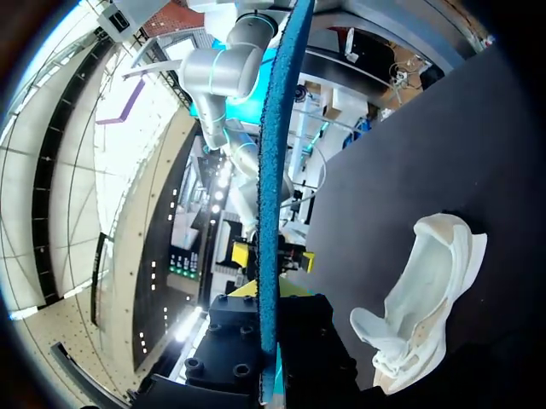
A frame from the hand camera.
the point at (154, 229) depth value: 16 feet
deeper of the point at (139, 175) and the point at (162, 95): the point at (139, 175)
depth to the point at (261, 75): 4 feet
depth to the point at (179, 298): 18 feet
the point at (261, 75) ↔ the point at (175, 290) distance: 22 feet
